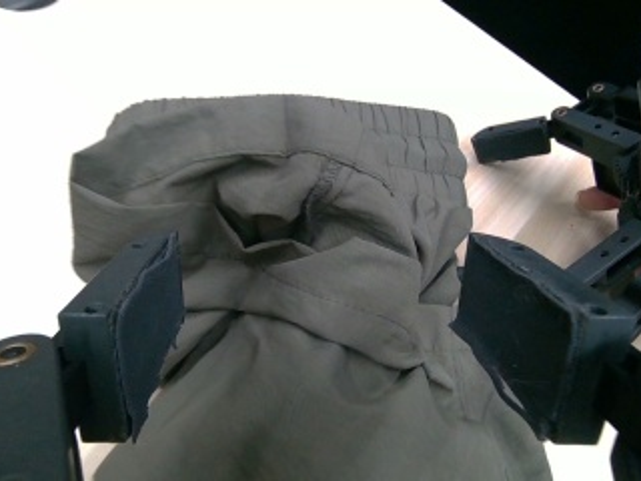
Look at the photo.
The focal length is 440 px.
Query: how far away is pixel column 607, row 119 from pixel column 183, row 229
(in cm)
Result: 23.6
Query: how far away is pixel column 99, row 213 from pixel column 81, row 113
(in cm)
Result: 13.0
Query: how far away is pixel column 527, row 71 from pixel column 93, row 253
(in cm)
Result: 33.5
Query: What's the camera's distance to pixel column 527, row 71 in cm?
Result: 33.9
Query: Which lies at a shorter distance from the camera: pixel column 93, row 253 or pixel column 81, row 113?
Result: pixel column 93, row 253
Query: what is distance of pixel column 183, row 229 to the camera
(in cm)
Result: 14.5
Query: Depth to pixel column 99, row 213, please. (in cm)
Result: 12.8
